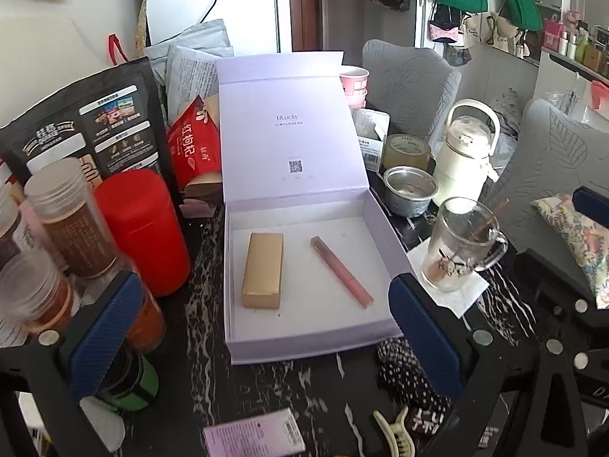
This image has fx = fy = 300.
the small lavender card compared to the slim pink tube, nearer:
The small lavender card
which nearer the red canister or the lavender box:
The lavender box
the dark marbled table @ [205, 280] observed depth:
39.5 centimeters
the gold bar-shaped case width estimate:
4.5 centimeters
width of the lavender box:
22.7 centimeters
